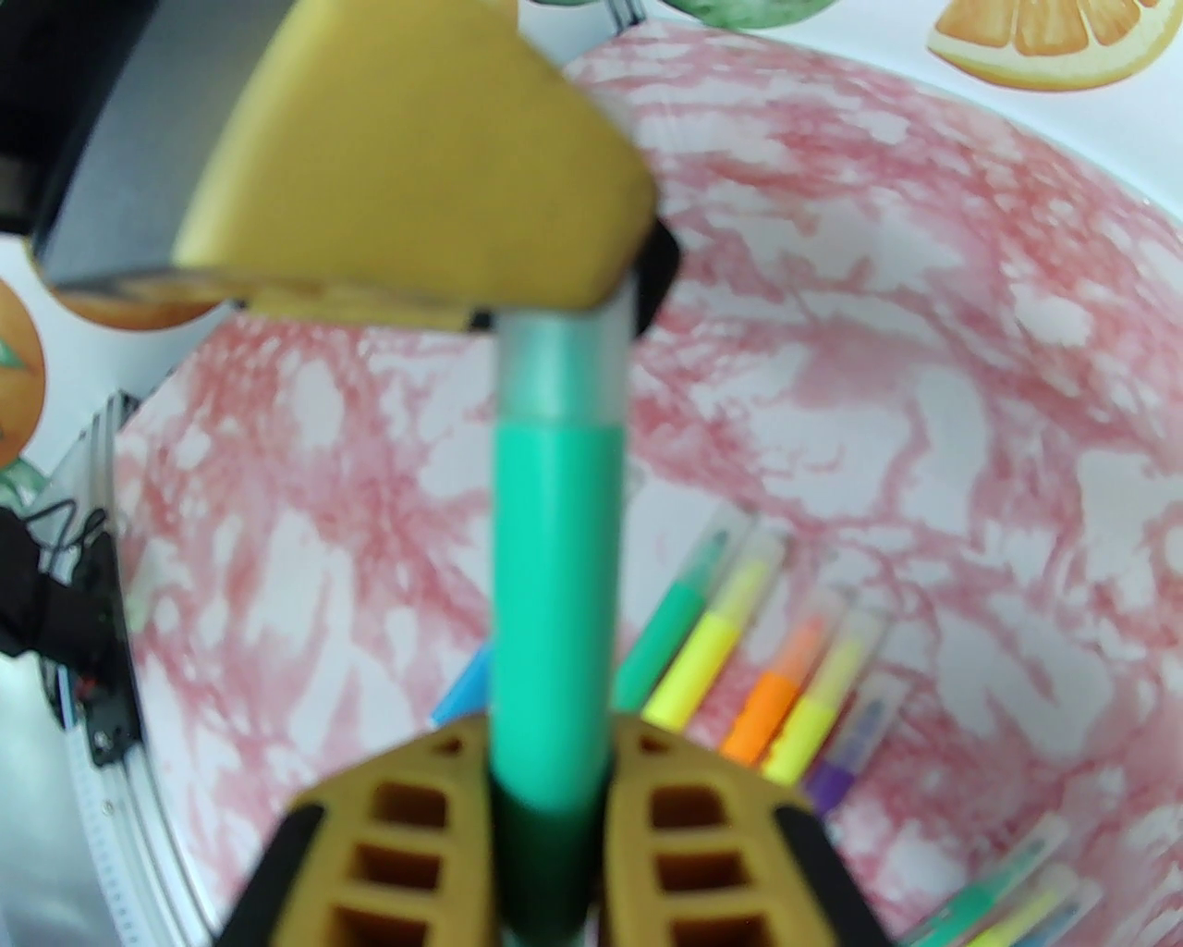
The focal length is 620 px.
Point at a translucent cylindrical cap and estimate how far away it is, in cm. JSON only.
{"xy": [750, 580], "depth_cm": 21.3}
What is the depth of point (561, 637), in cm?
6.1
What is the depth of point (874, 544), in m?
0.208
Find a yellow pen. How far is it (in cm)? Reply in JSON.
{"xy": [728, 613], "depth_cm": 20.7}
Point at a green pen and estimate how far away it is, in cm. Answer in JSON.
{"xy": [560, 366], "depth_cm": 5.9}
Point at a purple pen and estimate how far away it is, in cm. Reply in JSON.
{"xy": [872, 715], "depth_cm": 17.3}
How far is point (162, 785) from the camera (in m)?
0.263
